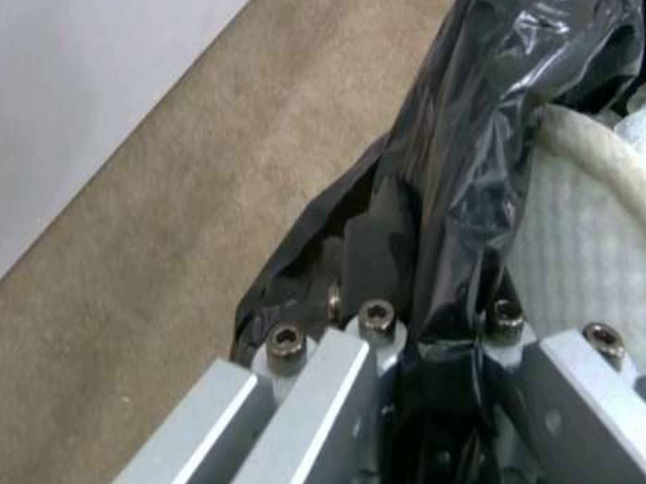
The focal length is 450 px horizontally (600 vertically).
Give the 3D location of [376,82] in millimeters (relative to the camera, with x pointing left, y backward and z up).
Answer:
(-93, -772, 206)

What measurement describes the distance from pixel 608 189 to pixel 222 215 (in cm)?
53.0

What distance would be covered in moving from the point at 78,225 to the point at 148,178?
0.088 m

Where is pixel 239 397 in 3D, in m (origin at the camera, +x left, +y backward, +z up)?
(0.014, -0.082, -0.020)

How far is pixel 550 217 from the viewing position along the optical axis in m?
0.121

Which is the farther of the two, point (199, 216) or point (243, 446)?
point (199, 216)

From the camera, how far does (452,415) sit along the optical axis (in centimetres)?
9.6

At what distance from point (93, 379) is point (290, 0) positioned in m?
0.536

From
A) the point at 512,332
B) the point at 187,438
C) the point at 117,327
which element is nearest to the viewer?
the point at 187,438

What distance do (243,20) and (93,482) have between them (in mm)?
519

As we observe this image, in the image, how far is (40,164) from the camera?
0.463 meters

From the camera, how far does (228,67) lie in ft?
2.261

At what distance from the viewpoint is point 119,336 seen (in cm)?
51.6

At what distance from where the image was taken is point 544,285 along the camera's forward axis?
4.88 inches

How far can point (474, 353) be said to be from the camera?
9.5cm

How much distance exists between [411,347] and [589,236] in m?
0.057

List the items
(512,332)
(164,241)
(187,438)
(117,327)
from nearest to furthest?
(187,438) < (512,332) < (117,327) < (164,241)

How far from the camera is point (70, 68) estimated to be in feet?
1.435

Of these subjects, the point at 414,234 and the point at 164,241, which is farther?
the point at 164,241

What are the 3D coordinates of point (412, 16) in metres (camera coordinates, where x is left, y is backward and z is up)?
(-0.177, -0.869, 0.335)

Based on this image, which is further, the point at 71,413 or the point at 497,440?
the point at 71,413

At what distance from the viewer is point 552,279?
122mm

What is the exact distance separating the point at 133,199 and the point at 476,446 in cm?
55.0
